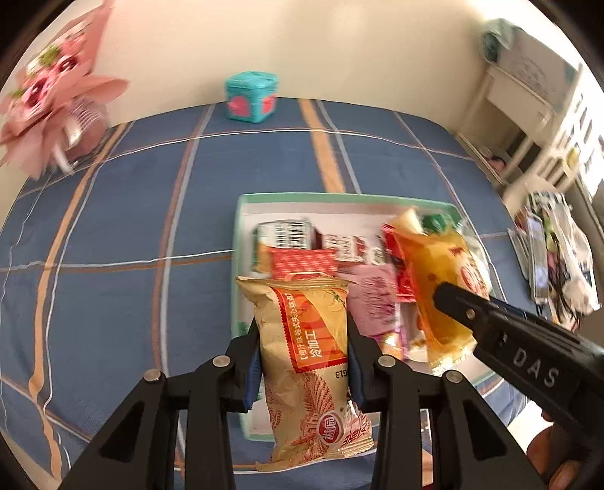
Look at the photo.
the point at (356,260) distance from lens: 216 millimetres
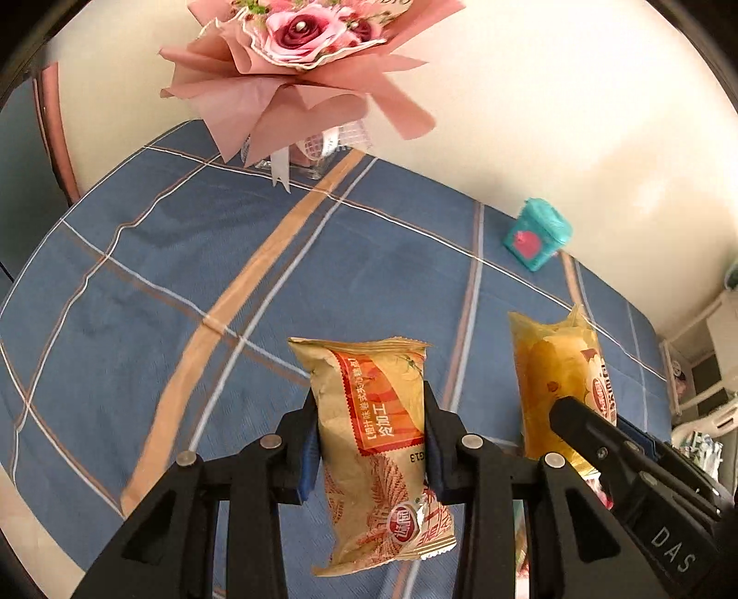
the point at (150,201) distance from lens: 284 millimetres
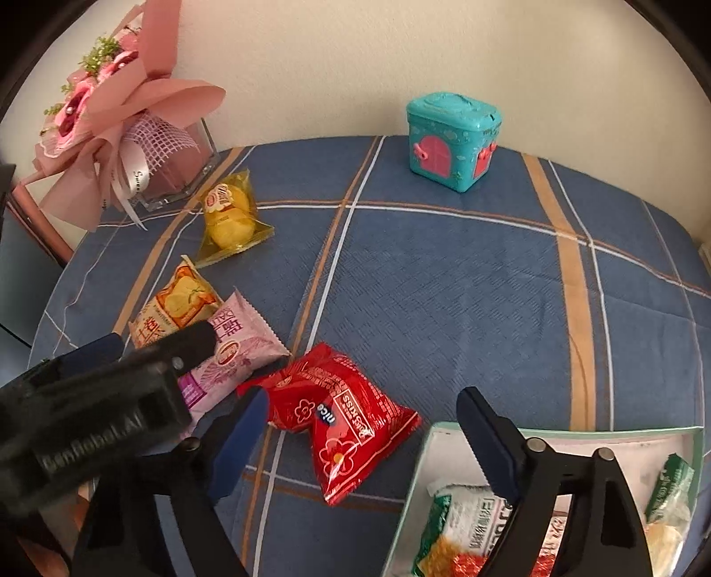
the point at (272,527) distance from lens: 126 millimetres
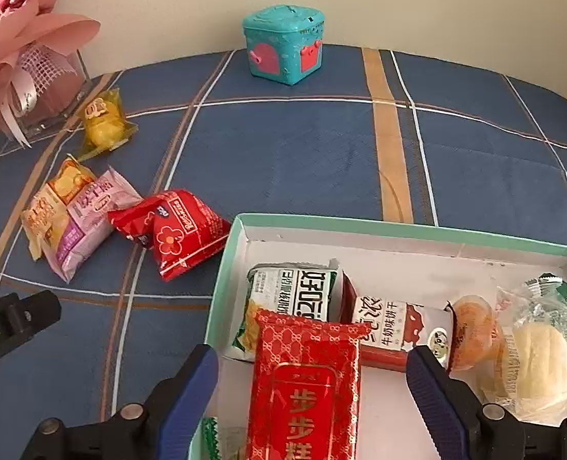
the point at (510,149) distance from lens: 279 millimetres
